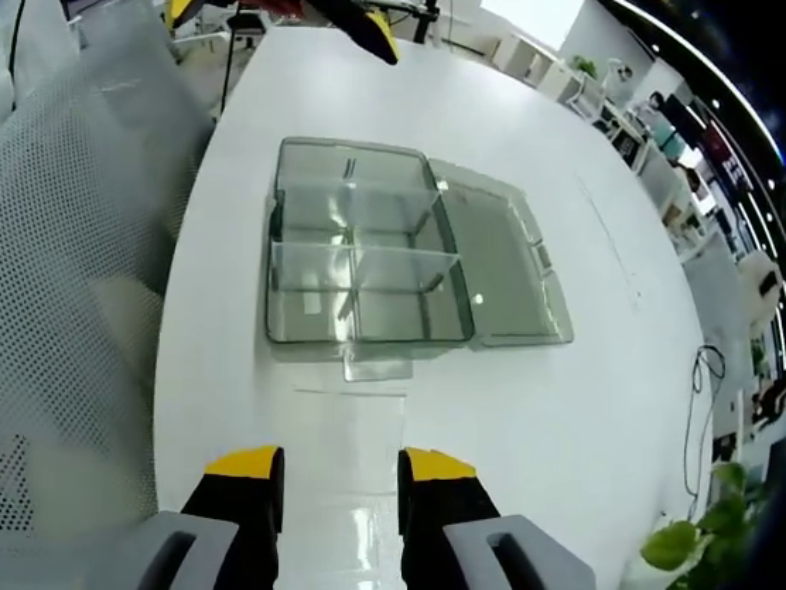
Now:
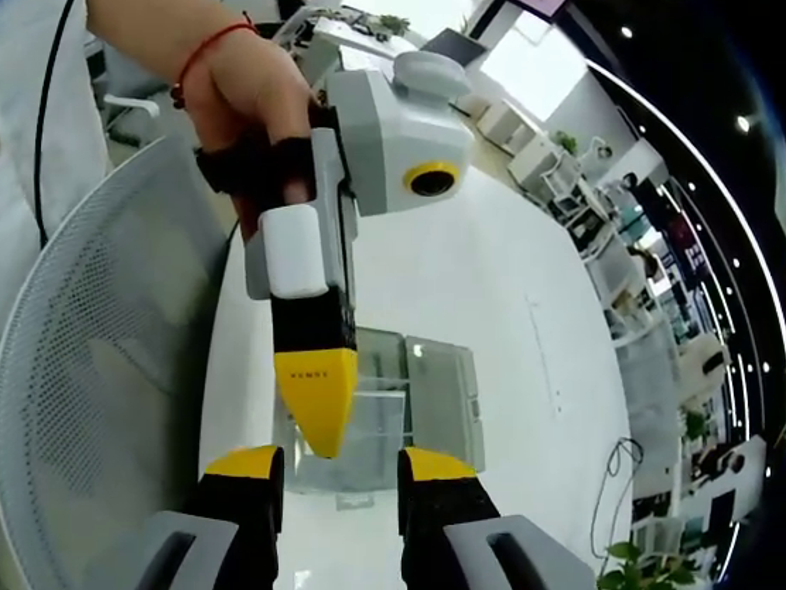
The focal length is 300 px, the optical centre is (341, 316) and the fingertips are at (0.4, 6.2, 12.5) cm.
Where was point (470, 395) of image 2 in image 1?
[531, 241]
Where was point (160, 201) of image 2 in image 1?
[131, 76]
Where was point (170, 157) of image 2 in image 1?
[139, 42]
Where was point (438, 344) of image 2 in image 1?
[474, 176]
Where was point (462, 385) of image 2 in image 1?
[519, 228]
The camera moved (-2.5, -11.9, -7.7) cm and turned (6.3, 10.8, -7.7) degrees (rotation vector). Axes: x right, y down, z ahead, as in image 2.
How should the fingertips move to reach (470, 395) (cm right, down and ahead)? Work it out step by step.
Same point in image 1: (531, 241)
Lens distortion: too large to triangulate
Depth by eye: about 33.8 cm
Right of the camera: about 15.9 cm
Down from the camera: about 9.7 cm
From the fingertips = (right, down, depth) - fingertips = (15.9, 9.7, 33.8) - (0.4, 6.2, 12.5) = (15.5, 3.5, 21.3) cm
Would the fingertips close on that exact spot? no
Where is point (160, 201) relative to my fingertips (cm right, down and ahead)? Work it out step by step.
Same point in image 1: (131, 76)
Lens distortion: too large to triangulate
Depth by eye: about 21.2 cm
Right of the camera: about -15.7 cm
Down from the camera: about -10.0 cm
From the fingertips = (right, down, depth) - fingertips = (-15.7, -10.0, 21.2) - (0.4, 6.2, 12.5) = (-16.1, -16.2, 8.7) cm
Would the fingertips close on that exact spot? no
